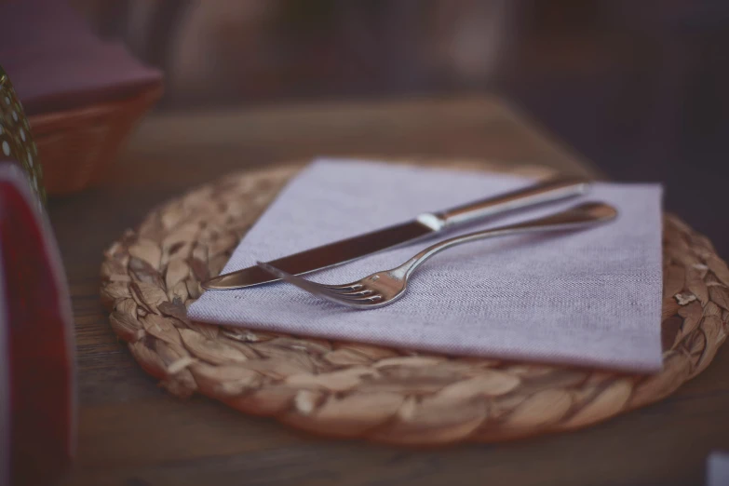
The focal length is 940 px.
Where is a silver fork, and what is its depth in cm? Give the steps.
Position in the image: (400, 275)
Edges: (263, 269), (613, 208)
Size in pixels = √((613 - 263)² + (269 - 208)²) = 355 px
Physical size ≈ 17.1 cm
Distance from the camera = focal length · physical size / size in pixels = 940 · 17.1 / 355 = 45.3 cm
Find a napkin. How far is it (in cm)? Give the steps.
Position in the image: (468, 278)
Edges: (234, 252), (658, 290)
Size in pixels = √((658 - 234)² + (290 - 252)²) = 426 px
Physical size ≈ 20.9 cm
Distance from the camera = focal length · physical size / size in pixels = 940 · 20.9 / 426 = 46.1 cm
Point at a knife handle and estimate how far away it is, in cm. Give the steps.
Position in the image: (514, 201)
Edges: (439, 218), (588, 182)
Size in pixels = √((588 - 439)² + (218 - 182)²) = 153 px
Physical size ≈ 8.8 cm
Distance from the camera = focal length · physical size / size in pixels = 940 · 8.8 / 153 = 54.1 cm
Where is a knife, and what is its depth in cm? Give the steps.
Position in the image: (402, 232)
Edges: (204, 288), (587, 182)
Size in pixels = √((587 - 204)² + (288 - 182)²) = 397 px
Physical size ≈ 21.4 cm
Distance from the camera = focal length · physical size / size in pixels = 940 · 21.4 / 397 = 50.7 cm
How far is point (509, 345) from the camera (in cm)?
40.7
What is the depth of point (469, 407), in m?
0.389
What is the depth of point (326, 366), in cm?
41.4
